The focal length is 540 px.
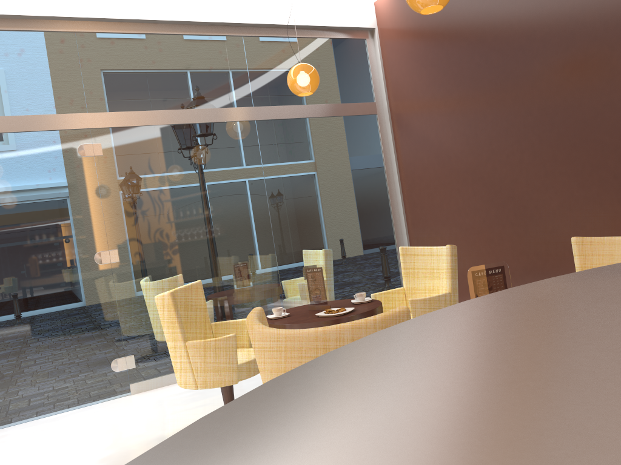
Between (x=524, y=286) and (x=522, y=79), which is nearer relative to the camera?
(x=524, y=286)

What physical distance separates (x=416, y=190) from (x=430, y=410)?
572 cm

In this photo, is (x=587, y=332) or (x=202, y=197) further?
(x=202, y=197)

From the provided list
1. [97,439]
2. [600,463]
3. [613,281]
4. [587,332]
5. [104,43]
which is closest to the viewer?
[600,463]

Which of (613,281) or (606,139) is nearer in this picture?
(613,281)

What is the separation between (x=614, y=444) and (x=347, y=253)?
5.68 meters

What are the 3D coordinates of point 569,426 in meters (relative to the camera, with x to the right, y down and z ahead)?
(0.22, 0.16, 0.45)

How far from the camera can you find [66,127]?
4.87 metres

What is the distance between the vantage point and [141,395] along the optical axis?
4914 mm

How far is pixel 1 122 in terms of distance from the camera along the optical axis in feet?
15.2

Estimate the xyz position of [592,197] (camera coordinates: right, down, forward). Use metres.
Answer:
(2.14, -0.26, 4.08)

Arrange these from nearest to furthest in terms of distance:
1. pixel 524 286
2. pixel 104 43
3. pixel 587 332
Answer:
pixel 587 332
pixel 524 286
pixel 104 43

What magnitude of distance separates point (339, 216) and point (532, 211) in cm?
213

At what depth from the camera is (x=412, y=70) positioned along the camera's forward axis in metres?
5.88

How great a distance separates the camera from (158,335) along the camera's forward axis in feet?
16.8

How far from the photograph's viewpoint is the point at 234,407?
634 mm

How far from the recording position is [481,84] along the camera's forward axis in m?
5.00

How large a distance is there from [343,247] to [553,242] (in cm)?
229

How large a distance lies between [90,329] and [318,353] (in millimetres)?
3839

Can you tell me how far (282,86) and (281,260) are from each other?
1.89m

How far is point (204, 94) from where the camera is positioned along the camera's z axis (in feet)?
17.9

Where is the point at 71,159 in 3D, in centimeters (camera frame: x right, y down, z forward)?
(-217, -66, 488)

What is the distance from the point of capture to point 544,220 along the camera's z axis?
456 cm
